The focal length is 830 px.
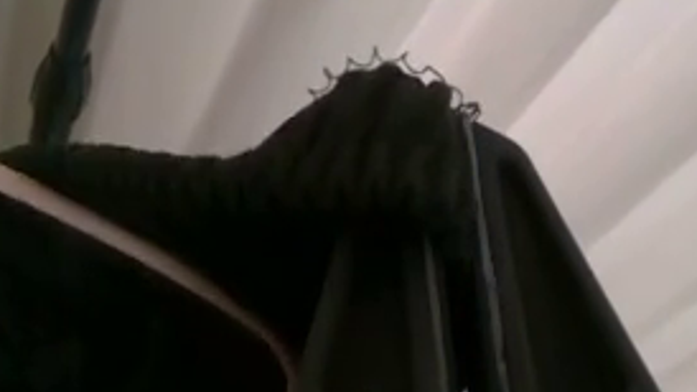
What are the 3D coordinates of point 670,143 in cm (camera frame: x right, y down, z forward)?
(34.0, -5.4, 85.2)

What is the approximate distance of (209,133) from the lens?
87.4 centimetres

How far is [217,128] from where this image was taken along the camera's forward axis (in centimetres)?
87.7

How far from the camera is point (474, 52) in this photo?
785 mm

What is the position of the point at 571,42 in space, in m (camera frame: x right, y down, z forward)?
(0.209, -0.144, 0.762)

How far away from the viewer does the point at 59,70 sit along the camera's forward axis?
490 mm

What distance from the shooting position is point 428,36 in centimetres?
76.3

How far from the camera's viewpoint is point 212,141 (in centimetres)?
88.0

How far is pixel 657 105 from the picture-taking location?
2.683ft

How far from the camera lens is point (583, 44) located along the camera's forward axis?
76.0 centimetres

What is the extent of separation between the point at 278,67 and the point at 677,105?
400 millimetres

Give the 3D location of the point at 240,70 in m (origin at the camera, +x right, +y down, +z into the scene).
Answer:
(-0.104, -0.122, 0.809)

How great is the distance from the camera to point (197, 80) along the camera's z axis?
821 mm
